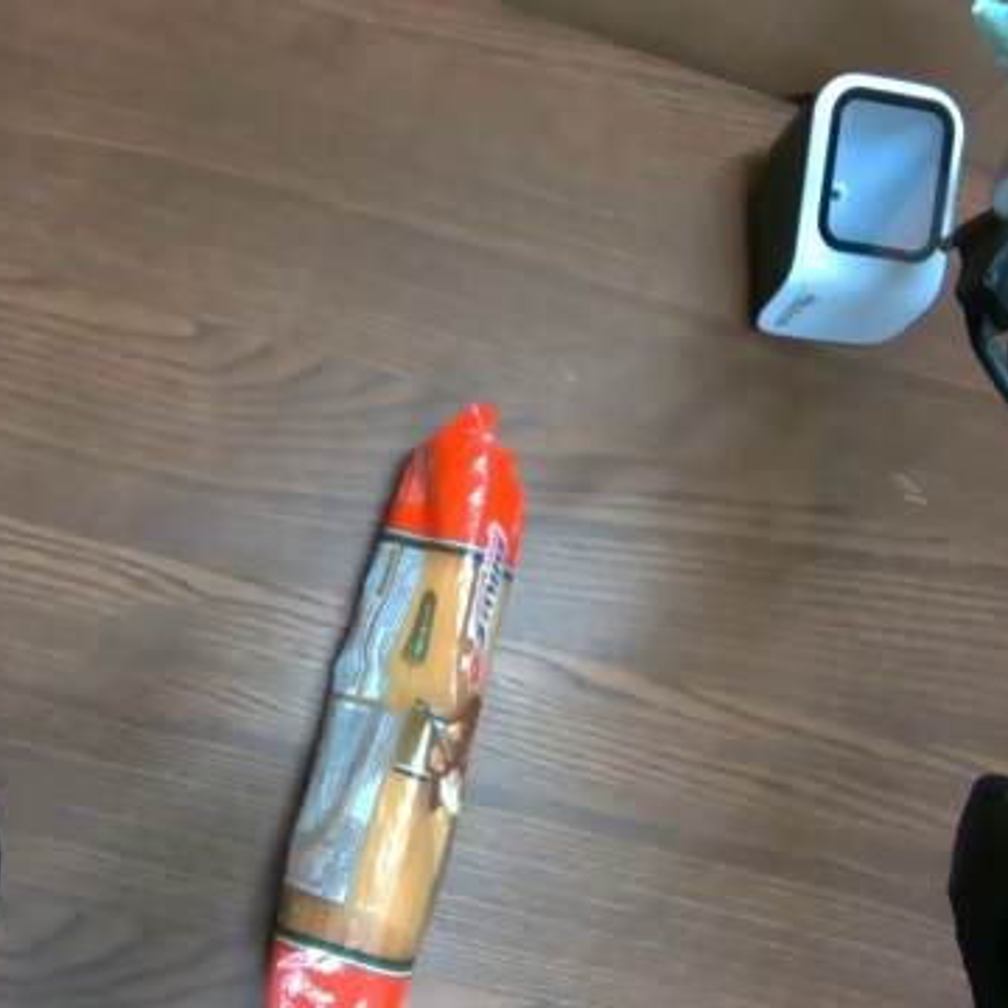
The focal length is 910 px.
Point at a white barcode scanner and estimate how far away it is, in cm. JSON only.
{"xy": [852, 208], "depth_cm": 47.7}
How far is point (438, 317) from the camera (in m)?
0.493
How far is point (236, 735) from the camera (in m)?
0.425
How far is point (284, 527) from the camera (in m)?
0.452
